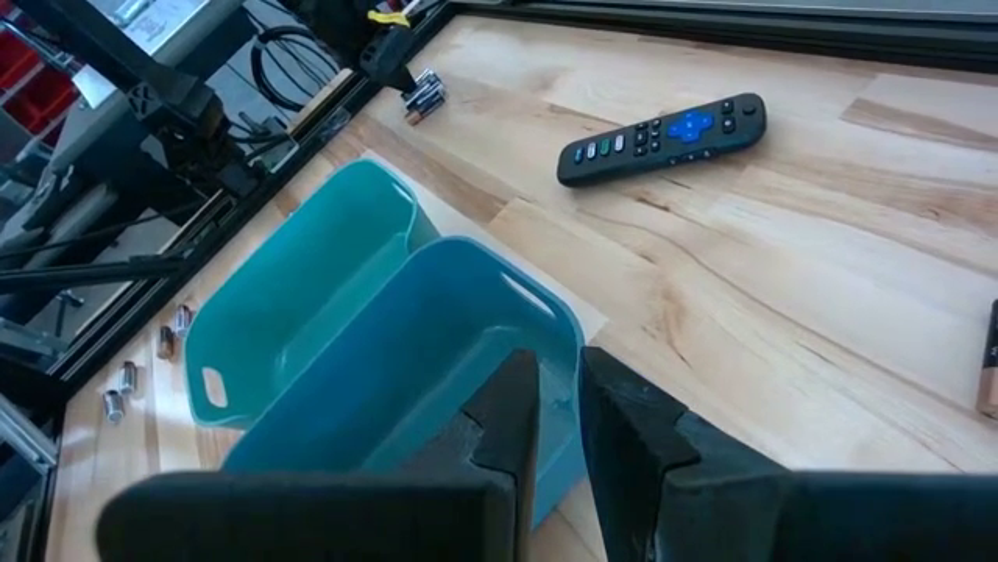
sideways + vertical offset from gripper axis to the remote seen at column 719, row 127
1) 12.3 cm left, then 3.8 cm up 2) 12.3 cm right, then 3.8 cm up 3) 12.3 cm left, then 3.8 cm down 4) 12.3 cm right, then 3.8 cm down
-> 2) 12.3 cm right, then 3.8 cm up
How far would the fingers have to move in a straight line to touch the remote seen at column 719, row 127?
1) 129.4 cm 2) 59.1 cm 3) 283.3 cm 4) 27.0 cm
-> 4) 27.0 cm
